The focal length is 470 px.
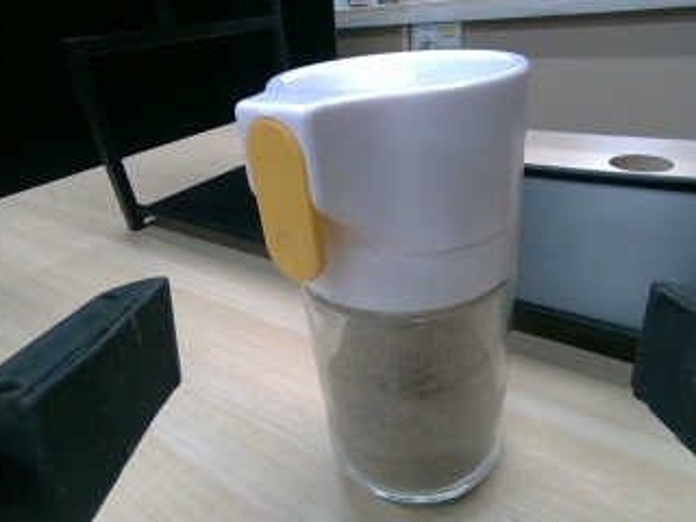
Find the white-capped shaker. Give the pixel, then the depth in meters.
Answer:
(403, 270), 0.110 meters

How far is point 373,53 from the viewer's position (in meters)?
1.784

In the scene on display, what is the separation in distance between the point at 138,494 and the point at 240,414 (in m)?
0.050

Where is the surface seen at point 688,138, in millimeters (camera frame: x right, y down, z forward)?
(1052, -380, 1427)

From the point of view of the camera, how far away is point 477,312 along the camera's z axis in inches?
4.84

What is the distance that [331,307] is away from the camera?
0.124 metres

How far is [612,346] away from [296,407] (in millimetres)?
154

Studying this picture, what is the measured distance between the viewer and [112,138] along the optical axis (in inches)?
15.25

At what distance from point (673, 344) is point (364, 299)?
0.064 metres

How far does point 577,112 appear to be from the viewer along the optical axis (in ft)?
5.123

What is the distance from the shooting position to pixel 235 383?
23.5 centimetres

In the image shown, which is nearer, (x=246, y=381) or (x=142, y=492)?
(x=142, y=492)

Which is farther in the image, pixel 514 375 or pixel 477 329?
pixel 514 375

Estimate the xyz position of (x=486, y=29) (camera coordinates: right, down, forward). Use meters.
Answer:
(0.470, -0.787, 1.588)

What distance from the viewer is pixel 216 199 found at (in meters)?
0.430

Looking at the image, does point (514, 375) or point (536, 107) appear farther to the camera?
point (536, 107)

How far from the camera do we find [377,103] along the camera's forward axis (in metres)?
0.089

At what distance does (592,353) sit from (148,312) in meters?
0.210
